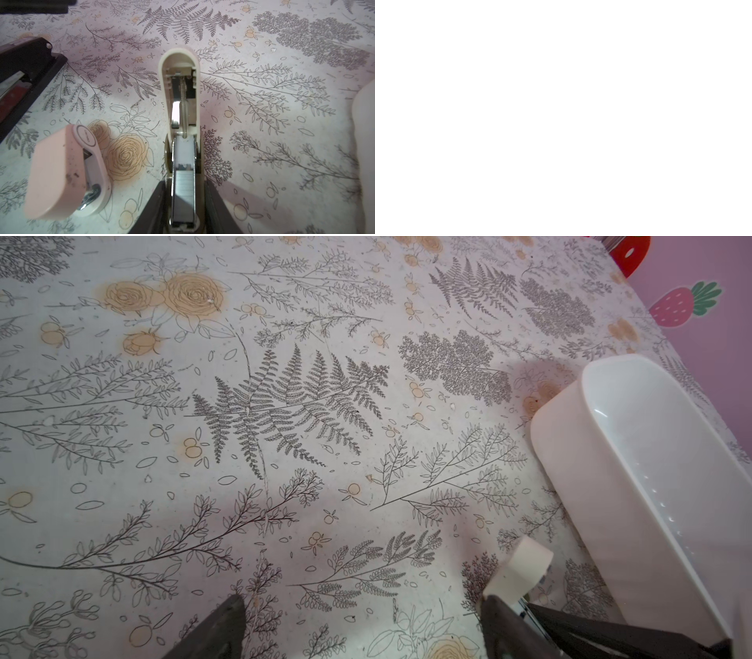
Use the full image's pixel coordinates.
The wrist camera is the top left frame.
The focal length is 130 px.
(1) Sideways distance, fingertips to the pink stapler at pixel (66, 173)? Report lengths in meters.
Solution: 0.07 meters left.
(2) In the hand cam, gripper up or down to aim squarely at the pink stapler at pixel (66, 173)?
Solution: Up.
